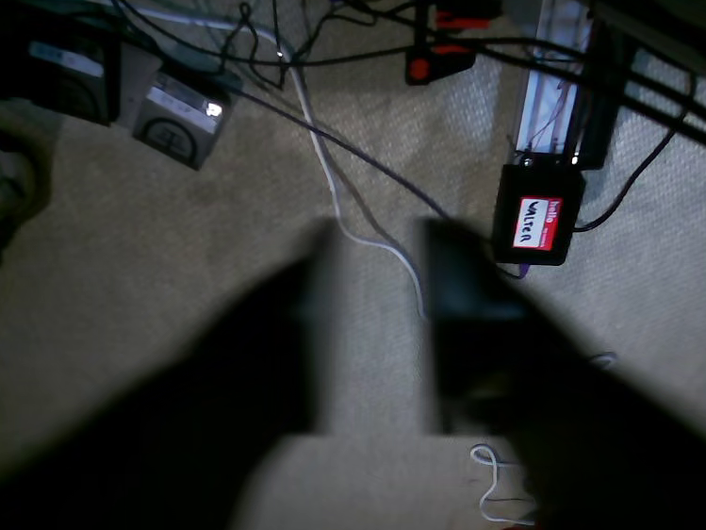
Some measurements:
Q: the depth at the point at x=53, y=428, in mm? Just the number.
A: 1090
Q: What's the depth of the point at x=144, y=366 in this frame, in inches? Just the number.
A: 37
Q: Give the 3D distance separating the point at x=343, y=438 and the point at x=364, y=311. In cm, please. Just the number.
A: 32
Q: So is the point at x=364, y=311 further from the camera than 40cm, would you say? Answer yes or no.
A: Yes.
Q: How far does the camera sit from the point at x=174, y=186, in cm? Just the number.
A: 74
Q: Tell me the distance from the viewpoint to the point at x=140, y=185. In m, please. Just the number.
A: 0.74
